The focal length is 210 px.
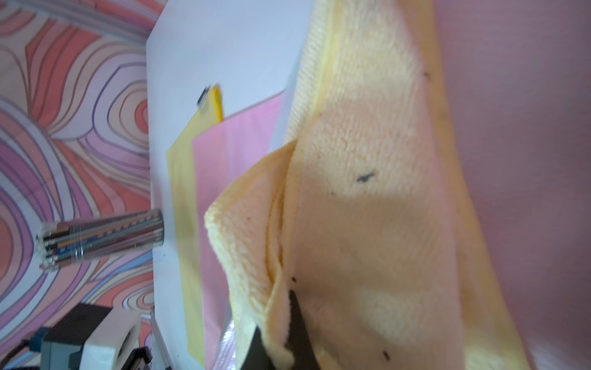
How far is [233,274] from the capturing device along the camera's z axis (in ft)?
0.245

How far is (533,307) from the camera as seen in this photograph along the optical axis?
0.075 metres

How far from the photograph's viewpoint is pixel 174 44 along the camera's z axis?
1.218 ft

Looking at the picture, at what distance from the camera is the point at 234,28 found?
21.8 centimetres

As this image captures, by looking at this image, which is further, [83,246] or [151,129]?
[151,129]

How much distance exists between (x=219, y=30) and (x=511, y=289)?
31.0 cm

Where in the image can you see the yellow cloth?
(368,160)

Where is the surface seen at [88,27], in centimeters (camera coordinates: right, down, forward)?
(-44.7, -32.7, 46.0)

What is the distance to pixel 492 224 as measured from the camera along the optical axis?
0.079 meters

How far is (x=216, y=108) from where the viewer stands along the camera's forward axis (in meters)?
0.246

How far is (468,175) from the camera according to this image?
0.081 metres

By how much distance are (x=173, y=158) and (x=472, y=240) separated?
1.388 feet

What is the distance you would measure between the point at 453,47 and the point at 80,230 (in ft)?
1.792

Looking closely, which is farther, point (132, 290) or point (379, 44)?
point (132, 290)

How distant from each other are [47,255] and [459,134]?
55.6 centimetres

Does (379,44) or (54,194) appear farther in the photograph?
(54,194)

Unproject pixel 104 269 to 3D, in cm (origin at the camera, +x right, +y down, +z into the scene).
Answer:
(-47.1, 20.4, 52.8)

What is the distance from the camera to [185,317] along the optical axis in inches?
14.63
